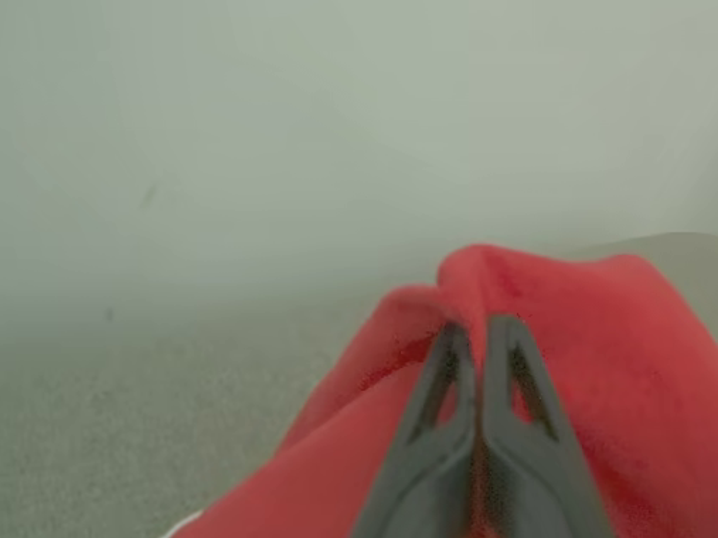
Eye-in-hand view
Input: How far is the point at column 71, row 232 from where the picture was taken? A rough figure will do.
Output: approximately 46 centimetres
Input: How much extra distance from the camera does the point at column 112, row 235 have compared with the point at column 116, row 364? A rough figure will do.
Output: approximately 13 centimetres
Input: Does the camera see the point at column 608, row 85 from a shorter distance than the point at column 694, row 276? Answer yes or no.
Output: no
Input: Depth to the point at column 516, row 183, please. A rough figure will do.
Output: approximately 62 centimetres
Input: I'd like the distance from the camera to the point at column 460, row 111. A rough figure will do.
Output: approximately 55 centimetres
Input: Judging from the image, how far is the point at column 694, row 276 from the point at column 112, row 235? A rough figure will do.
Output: approximately 43 centimetres
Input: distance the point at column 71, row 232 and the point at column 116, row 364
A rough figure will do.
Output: approximately 15 centimetres
